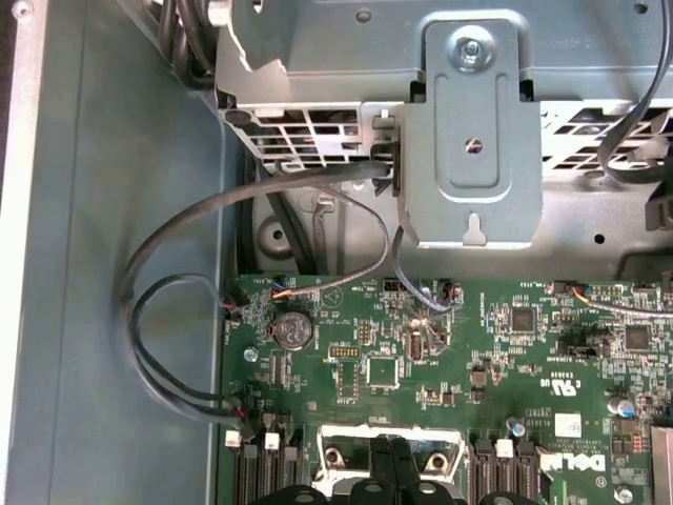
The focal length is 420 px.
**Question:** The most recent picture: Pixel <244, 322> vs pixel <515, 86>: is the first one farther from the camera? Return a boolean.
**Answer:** true

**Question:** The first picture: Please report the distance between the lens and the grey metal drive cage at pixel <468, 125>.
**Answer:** 15.0 cm

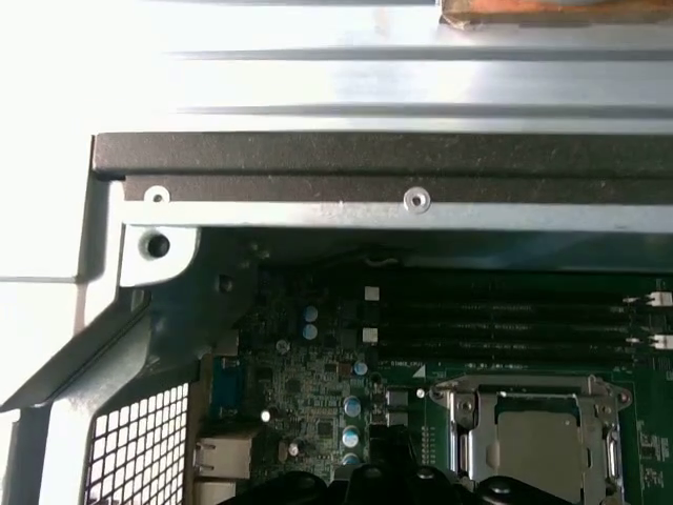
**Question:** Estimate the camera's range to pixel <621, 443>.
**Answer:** 20.9 cm

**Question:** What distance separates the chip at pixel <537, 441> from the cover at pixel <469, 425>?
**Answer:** 3.3 cm

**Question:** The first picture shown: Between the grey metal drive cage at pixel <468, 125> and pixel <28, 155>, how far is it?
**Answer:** 13.2 cm

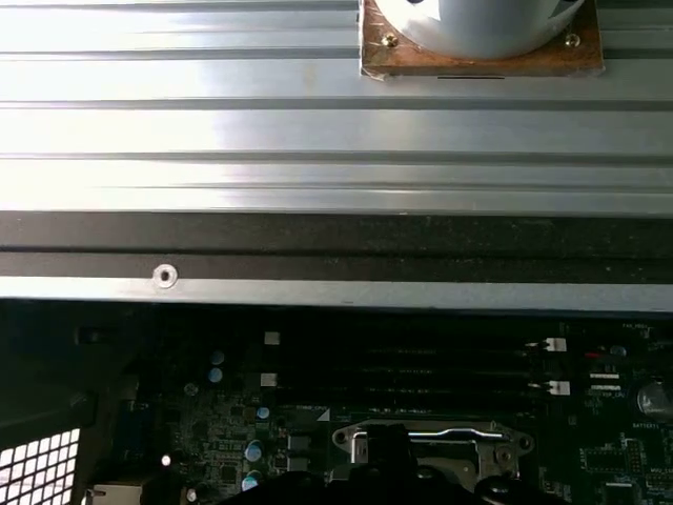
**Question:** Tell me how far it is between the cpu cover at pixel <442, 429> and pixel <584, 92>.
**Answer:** 23.6 cm

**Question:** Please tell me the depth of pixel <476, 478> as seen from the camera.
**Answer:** 20.3 cm

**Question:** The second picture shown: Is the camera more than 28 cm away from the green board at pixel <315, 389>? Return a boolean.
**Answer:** false

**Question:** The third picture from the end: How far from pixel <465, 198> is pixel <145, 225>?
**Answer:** 11.7 cm

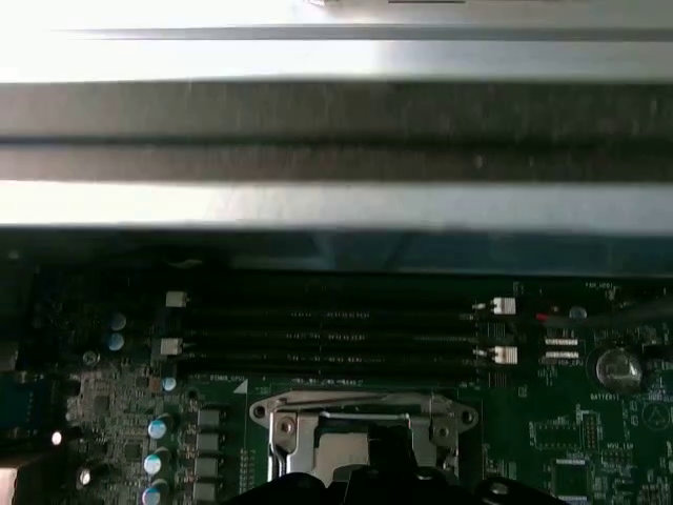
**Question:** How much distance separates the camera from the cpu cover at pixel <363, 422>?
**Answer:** 18.4 cm

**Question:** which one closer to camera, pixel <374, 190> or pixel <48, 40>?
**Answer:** pixel <374, 190>

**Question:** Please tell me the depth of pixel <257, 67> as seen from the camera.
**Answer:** 24.2 cm

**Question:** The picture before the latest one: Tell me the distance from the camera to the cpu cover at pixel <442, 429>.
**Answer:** 21.3 cm

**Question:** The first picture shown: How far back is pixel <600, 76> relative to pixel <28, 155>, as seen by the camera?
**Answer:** 5.2 cm

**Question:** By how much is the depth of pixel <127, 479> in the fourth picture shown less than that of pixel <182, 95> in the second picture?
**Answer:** 8.2 cm

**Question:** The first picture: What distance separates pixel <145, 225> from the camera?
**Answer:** 15.6 cm

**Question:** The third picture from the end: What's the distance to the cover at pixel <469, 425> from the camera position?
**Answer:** 20.9 cm

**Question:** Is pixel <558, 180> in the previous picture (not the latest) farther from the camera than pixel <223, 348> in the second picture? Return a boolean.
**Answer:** true

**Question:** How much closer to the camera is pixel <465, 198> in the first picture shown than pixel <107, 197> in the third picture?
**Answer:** 12.8 cm

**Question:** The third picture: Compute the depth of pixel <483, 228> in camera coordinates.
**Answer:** 8.2 cm

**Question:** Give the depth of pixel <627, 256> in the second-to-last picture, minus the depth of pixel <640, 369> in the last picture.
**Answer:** -10.2 cm

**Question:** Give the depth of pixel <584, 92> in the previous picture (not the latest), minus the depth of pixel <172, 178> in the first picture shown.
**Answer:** 9.9 cm

